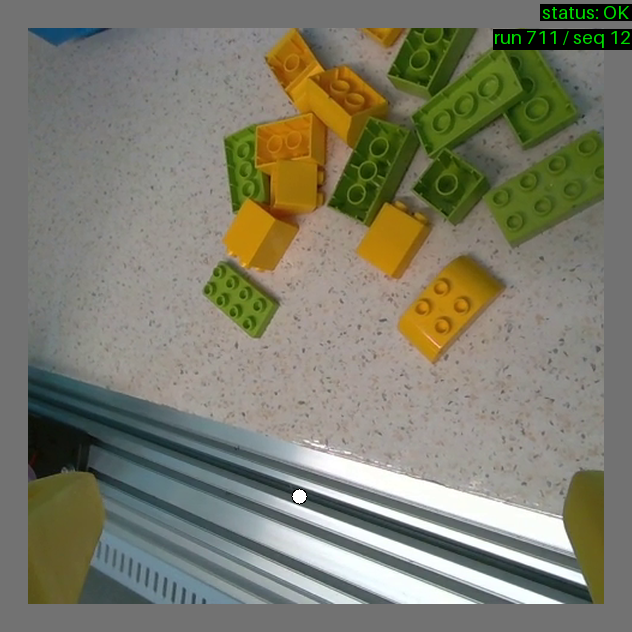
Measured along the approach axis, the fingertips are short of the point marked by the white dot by 18.3 cm.
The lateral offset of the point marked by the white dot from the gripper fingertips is 2.1 cm left.
